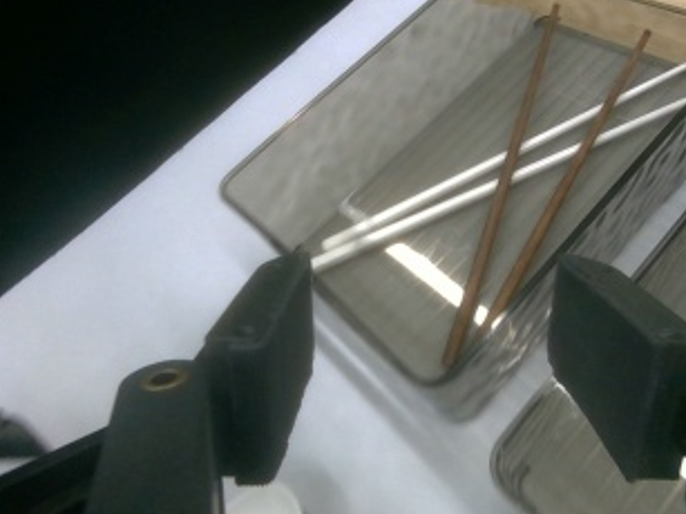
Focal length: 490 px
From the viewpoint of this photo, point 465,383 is 17.8 cm away.
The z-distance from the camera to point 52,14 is 52.4 cm.
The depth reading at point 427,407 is 23.5 cm.
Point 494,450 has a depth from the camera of 14.6 cm.
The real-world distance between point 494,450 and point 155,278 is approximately 26.3 cm.
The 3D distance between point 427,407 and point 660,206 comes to 16.1 cm.
